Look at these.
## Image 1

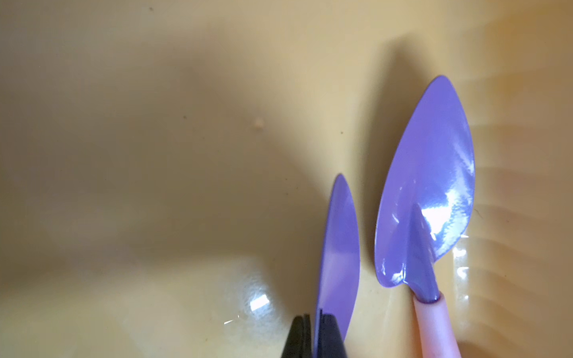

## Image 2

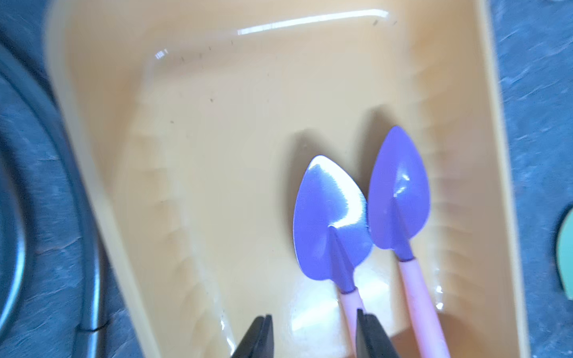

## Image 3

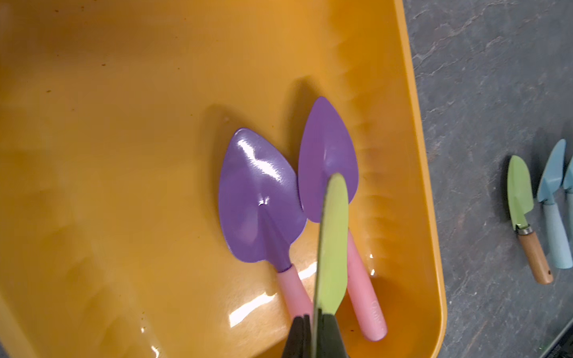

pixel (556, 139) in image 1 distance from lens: 106 millimeters
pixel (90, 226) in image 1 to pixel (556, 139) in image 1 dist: 183 millimeters
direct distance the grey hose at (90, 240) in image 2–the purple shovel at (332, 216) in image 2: 177 millimeters
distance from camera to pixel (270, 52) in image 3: 217 millimeters
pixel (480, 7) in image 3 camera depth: 306 millimeters
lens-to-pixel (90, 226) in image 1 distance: 90 millimeters
